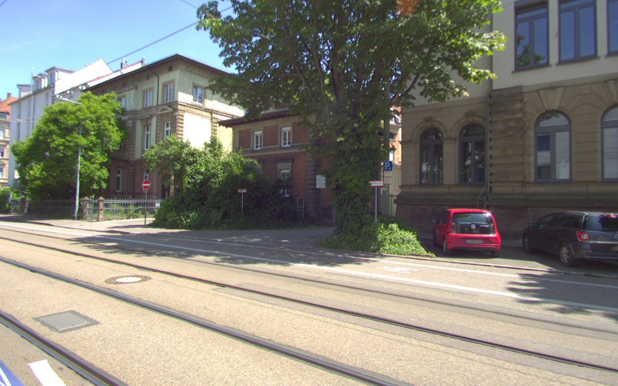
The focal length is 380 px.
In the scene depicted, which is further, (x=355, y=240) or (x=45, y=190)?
(x=45, y=190)

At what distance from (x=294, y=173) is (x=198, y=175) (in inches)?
217

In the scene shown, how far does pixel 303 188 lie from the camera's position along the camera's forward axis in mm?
24063

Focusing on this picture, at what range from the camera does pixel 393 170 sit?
1644 centimetres

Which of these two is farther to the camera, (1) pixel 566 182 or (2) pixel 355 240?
(1) pixel 566 182

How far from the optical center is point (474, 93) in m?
18.2

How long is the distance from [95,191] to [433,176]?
31.4 meters

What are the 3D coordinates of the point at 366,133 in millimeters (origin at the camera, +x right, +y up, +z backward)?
(2095, 2089, -13689)

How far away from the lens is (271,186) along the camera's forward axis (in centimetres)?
2190

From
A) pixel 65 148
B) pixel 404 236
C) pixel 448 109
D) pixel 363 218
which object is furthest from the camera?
pixel 65 148

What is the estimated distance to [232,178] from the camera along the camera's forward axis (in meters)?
20.1

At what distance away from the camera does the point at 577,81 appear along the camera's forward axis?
15263 millimetres

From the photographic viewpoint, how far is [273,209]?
70.3ft

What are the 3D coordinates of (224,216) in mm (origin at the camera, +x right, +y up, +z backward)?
(-4762, -1286, -21238)

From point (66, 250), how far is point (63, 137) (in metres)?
21.2

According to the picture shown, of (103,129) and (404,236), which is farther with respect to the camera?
(103,129)

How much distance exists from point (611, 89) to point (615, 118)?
3.61 feet

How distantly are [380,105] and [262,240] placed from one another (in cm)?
709

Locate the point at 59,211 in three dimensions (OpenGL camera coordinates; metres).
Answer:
(-20.52, -1.49, -30.47)

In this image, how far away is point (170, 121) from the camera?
31.9 meters

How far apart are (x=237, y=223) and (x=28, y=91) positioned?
55780 mm

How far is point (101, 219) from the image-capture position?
85.7 feet

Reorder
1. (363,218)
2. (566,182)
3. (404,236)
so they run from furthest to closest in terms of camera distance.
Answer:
(566,182) → (363,218) → (404,236)
